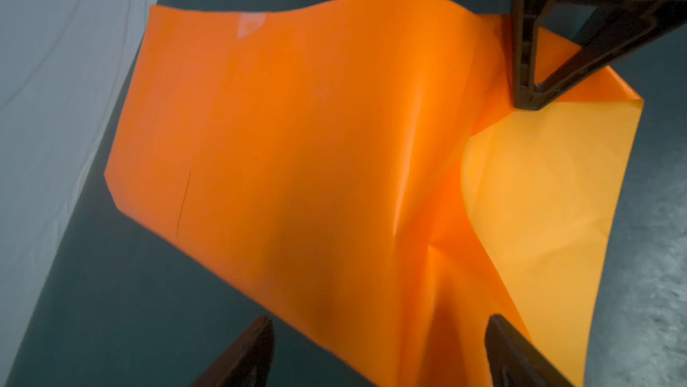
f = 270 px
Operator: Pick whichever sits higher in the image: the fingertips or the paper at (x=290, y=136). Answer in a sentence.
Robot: The paper at (x=290, y=136) is higher in the image.
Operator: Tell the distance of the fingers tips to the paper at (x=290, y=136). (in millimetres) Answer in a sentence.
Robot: I estimate 89 mm.
